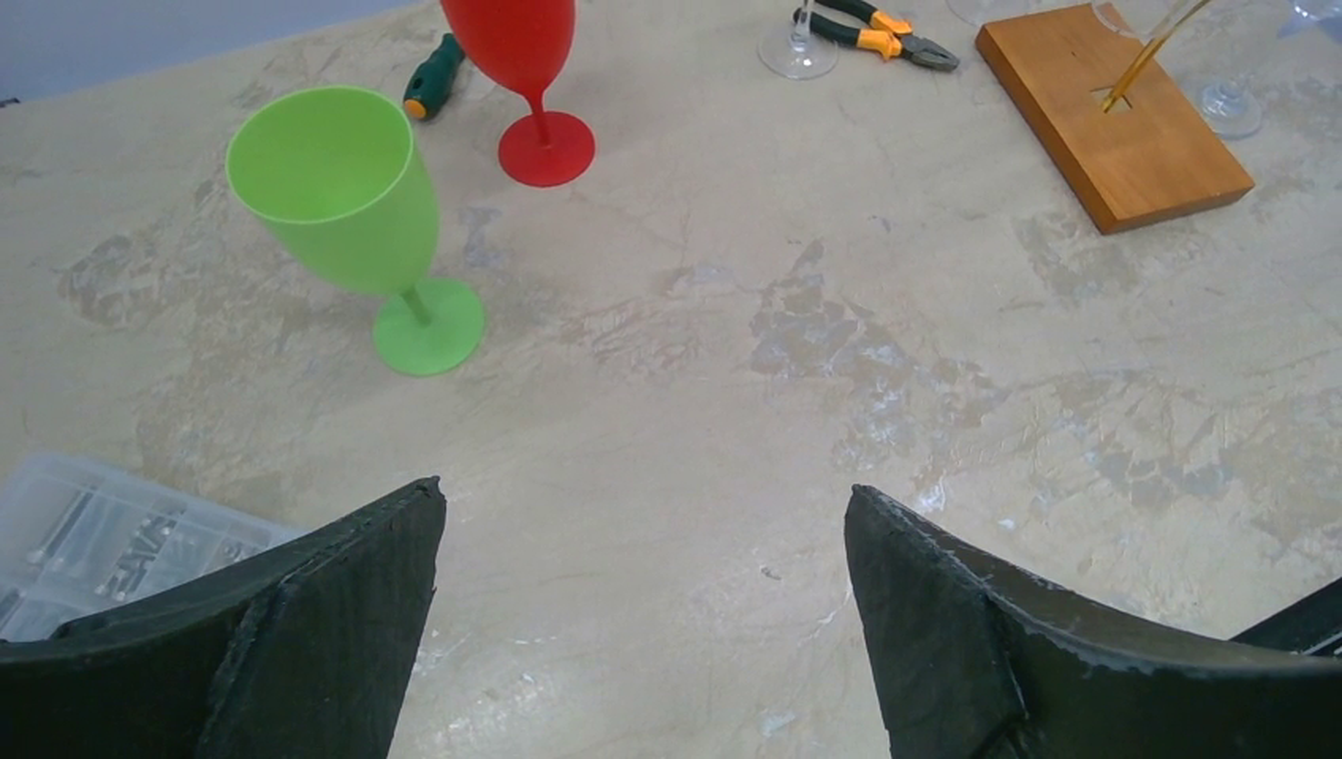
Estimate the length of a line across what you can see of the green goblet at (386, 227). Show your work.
Actual span: about 17.9 cm
Endpoints: (273, 101), (481, 333)
Apparent span = sqrt((481 - 273)^2 + (333 - 101)^2) = 312 px
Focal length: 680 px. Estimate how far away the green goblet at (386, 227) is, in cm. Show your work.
Distance from the camera = focal length * actual span / apparent span = 680 * 17.9 / 312 = 39.0 cm
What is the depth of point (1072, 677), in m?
0.064
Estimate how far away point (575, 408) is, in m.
0.437
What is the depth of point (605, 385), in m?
0.445
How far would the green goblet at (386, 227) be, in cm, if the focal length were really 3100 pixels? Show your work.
Distance from the camera = focal length * actual span / apparent span = 3100 * 17.9 / 312 = 177.9 cm
